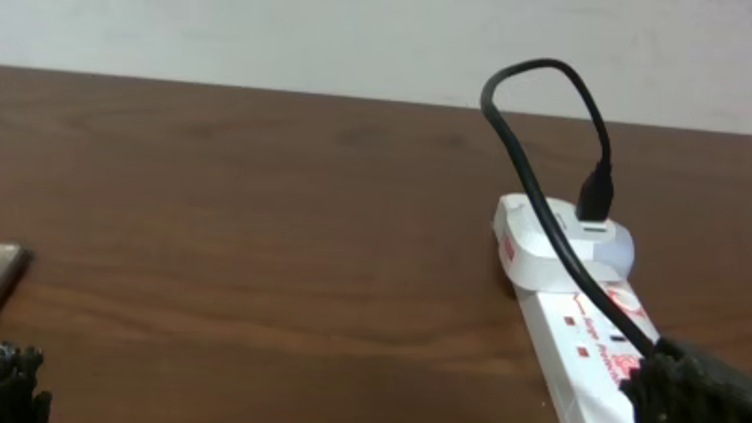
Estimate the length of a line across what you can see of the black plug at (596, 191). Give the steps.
Real size ≈ 3.5 cm
Endpoints: (589, 221), (604, 161)
Size in pixels = √((604 − 589)² + (221 − 161)²) = 62 px
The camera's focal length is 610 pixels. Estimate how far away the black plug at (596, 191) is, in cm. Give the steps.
Depth = focal length × real size / size in pixels = 610 × 3.5 / 62 = 34.4 cm
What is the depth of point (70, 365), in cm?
30.9
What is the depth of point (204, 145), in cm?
52.1
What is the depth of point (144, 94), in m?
0.603
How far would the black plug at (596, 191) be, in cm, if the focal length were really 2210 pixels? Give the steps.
Depth = focal length × real size / size in pixels = 2210 × 3.5 / 62 = 124.8 cm
